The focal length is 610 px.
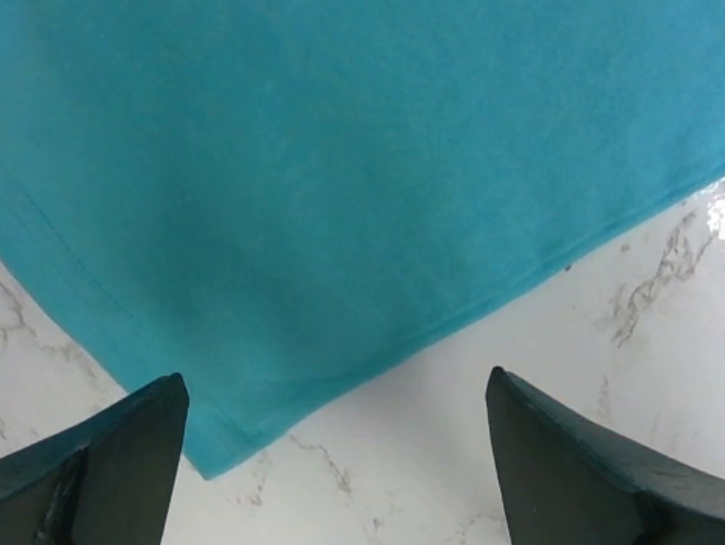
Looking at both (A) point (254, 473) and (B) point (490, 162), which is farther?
(A) point (254, 473)

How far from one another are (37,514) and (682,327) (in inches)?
6.39

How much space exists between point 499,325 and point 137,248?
4.02 inches

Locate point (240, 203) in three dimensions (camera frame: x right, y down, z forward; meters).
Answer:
(-0.032, -0.018, 0.158)

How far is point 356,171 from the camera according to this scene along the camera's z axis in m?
0.155

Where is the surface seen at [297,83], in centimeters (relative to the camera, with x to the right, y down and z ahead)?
(-1.6, -4.5, 14.7)

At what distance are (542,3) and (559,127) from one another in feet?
0.091

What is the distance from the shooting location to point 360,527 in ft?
0.664

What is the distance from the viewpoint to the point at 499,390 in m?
0.139

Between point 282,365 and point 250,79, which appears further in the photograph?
point 282,365

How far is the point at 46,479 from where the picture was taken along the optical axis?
0.080 metres

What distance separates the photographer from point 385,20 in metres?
0.142

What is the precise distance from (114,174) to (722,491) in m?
0.146

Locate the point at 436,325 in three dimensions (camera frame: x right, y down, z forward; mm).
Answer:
(21, 15, 170)

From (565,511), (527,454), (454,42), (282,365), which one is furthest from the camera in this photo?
(282,365)

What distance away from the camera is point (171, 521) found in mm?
205

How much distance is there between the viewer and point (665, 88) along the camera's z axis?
0.146 metres

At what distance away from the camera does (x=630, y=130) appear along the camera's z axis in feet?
0.490

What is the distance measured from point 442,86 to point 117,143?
82mm

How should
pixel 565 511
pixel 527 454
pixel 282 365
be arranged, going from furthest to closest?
1. pixel 282 365
2. pixel 527 454
3. pixel 565 511

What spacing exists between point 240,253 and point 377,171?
0.140 ft

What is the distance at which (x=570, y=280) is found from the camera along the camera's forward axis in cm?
16.5

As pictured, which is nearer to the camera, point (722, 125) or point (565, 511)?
point (565, 511)
